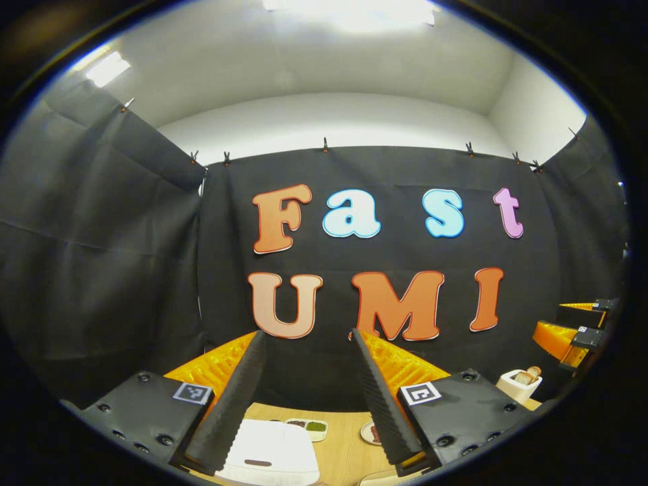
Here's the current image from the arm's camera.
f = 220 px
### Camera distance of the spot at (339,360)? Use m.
The range from the camera to the spot at (339,360) is 0.738 m.

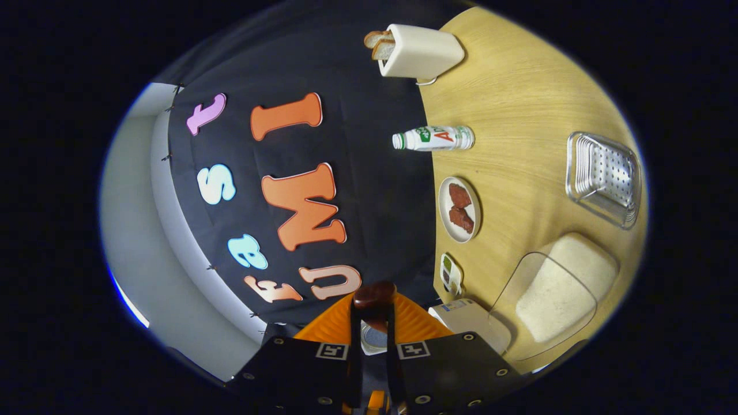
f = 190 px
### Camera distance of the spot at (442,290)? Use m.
The range from the camera to the spot at (442,290) is 0.782 m.

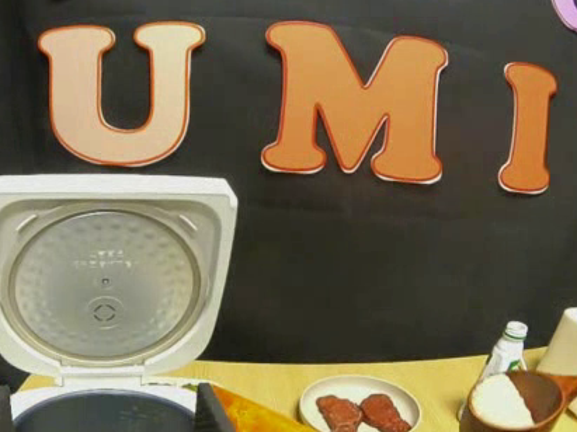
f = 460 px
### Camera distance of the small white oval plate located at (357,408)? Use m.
The range from the camera to the small white oval plate located at (357,408) is 0.657 m.

